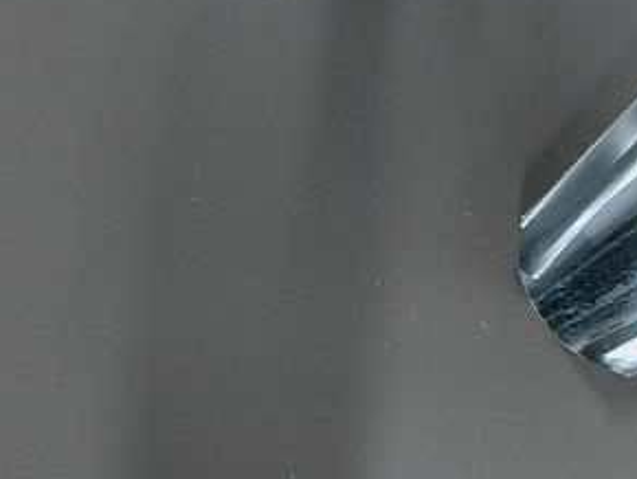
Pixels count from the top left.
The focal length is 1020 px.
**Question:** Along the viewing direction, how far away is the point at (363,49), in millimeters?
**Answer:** 393 millimeters.

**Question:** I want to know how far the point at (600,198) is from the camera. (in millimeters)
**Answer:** I'd say 355 millimeters.

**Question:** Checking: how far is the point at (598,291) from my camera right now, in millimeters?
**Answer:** 359 millimeters.

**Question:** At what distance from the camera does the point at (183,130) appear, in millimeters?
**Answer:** I'd say 400 millimeters.

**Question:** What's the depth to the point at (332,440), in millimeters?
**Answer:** Roughly 384 millimeters from the viewpoint.

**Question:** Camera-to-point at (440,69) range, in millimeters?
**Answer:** Maybe 388 millimeters.

